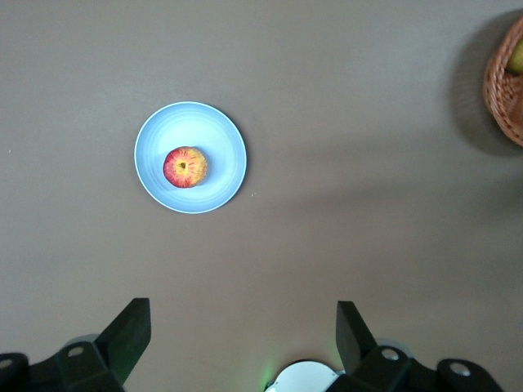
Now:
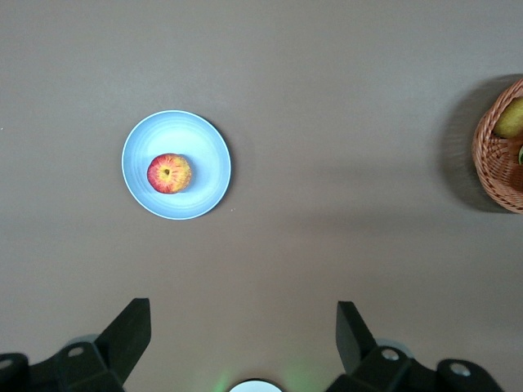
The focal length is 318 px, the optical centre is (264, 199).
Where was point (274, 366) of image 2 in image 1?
[318, 343]
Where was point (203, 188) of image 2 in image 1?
[221, 177]
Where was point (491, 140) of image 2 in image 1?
[503, 80]
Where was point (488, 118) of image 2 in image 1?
[498, 56]
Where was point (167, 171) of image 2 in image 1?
[183, 165]
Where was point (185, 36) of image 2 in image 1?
[178, 25]
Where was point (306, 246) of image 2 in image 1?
[332, 218]
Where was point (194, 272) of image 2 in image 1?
[224, 263]
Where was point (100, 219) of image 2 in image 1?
[122, 225]
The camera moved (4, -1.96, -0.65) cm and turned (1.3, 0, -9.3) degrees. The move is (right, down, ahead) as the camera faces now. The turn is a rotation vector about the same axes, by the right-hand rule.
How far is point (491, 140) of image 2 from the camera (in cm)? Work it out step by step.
Match in image 1: (503, 80)
Lens distortion: small
Corrected for the turn = (503, 80) rotated by (-1.3, 0, 9.3) degrees = (517, 128)
Parallax in x = 517 - 491 = 26 px
Pixels from centre = 517 - 264 = 253 px
Depth = (focal length · move right - pixels from centre · move ahead) / parallax = (318 · 4 - 253 · (-0.65)) / 26 = (1272 - (-164.45)) / 26 = 1436.45 / 26 = 55.2 cm
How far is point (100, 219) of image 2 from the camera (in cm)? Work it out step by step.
Match in image 1: (122, 225)
Lens distortion: small
Corrected for the turn = (122, 225) rotated by (-1.3, 0, 9.3) degrees = (119, 209)
Parallax in x = 119 - 100 = 19 px
Pixels from centre = 119 - 264 = -145 px
Depth = (focal length · move right - pixels from centre · move ahead) / parallax = (318 · 4 - (-145) · (-0.65)) / 19 = (1272 - 94.25) / 19 = 1177.75 / 19 = 62.0 cm
